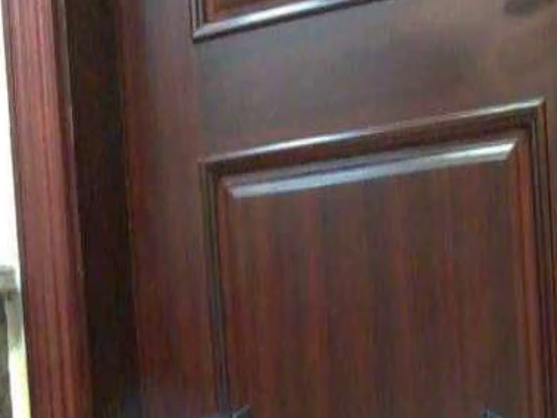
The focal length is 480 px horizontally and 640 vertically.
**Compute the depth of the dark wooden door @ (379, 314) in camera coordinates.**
0.584 meters

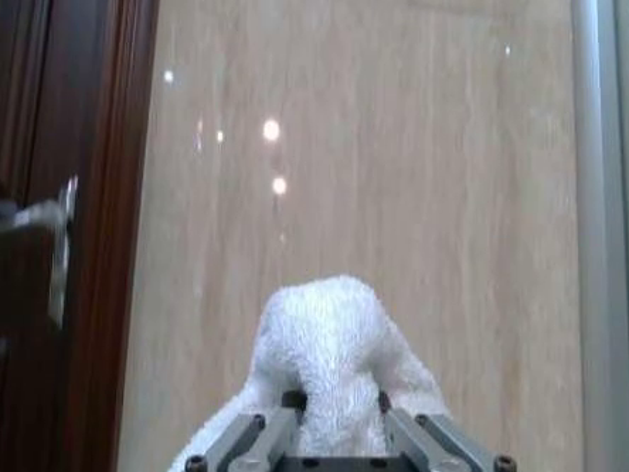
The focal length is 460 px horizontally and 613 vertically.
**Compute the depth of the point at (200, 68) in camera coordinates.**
0.546 meters

